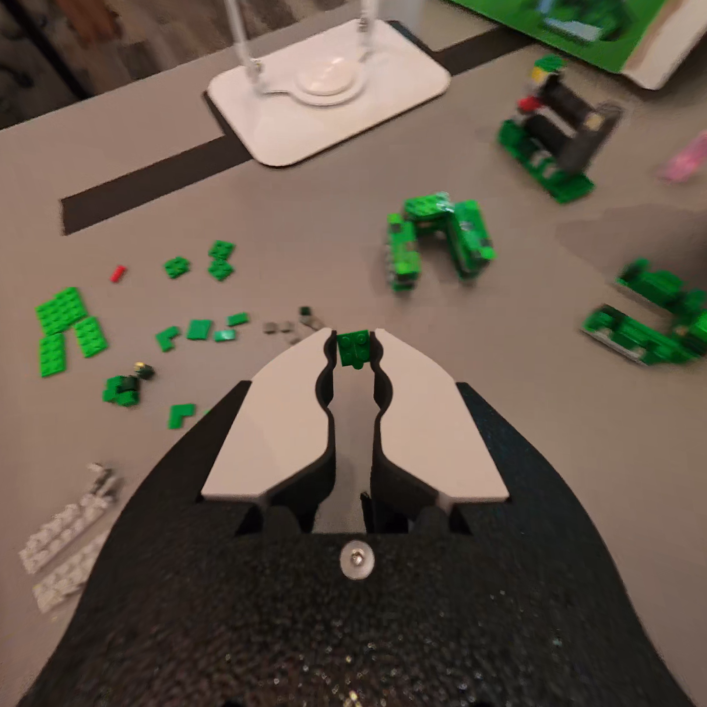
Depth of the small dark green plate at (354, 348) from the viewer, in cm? around 13.9 cm
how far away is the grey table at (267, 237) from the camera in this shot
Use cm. around 25.9 cm
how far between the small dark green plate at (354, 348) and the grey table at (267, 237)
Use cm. around 17.3 cm
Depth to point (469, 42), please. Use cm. around 34.1 cm
